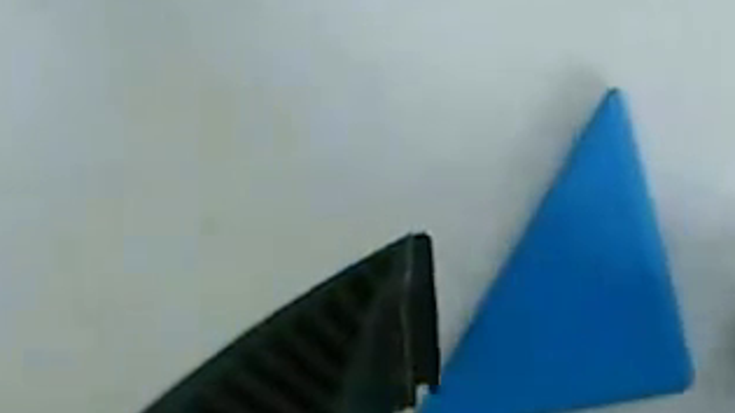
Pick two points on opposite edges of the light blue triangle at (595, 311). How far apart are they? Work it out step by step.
Actual span: about 2.7 cm
Edges: (506, 259), (691, 367)
Span in pixels = sqrt((691 - 506)^2 + (367 - 259)^2) = 214 px
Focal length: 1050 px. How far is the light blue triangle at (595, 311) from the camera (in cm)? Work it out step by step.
Distance from the camera = focal length * actual span / span in pixels = 1050 * 2.7 / 214 = 13.2 cm
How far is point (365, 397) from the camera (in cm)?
10.9
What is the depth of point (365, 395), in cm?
10.9
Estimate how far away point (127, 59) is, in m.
0.154
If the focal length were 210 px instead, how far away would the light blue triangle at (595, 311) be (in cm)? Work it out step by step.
Distance from the camera = focal length * actual span / span in pixels = 210 * 2.7 / 214 = 2.6 cm
